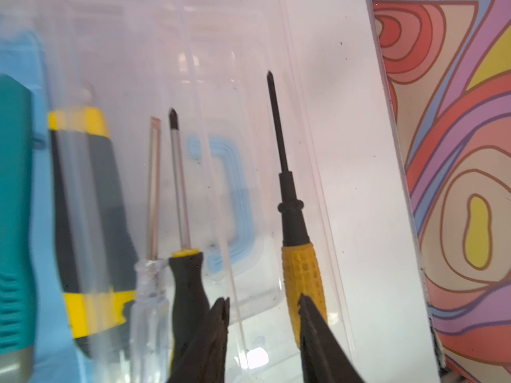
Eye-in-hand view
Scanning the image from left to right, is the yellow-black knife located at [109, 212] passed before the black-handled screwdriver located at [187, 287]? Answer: yes
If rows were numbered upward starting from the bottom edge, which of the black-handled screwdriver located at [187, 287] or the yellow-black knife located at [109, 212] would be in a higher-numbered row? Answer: the yellow-black knife
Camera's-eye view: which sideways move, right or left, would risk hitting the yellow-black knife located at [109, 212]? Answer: left
